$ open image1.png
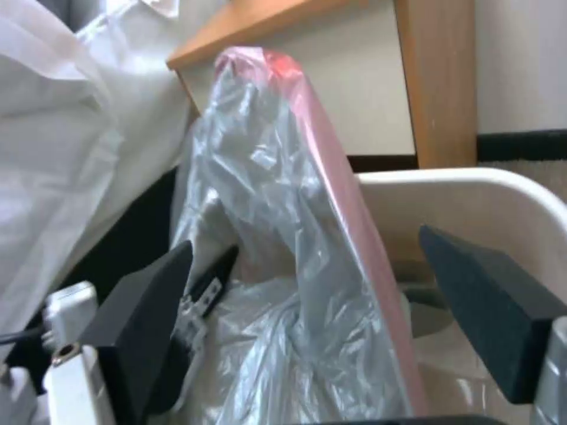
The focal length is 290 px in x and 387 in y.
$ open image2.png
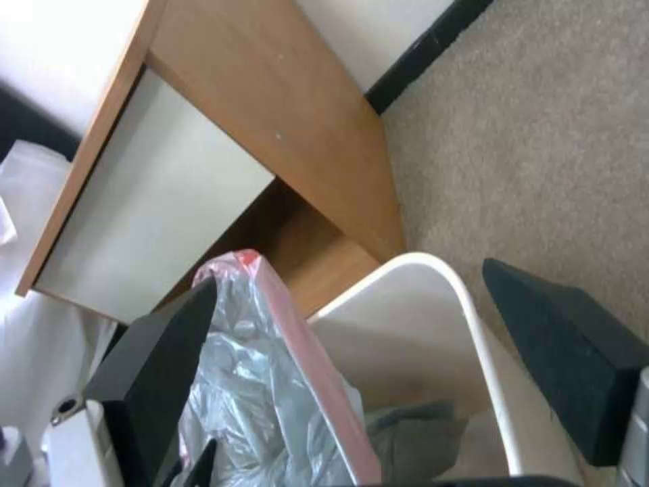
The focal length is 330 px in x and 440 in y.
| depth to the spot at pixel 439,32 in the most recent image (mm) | 645 |
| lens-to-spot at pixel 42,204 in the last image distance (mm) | 585 |
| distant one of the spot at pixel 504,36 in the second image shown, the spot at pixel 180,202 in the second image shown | spot at pixel 504,36 in the second image shown |
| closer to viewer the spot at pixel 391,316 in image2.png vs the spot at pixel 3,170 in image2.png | spot at pixel 391,316 in image2.png |
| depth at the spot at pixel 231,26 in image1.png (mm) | 396 |
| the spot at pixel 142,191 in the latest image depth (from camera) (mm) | 369 |
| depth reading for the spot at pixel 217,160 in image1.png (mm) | 226 |
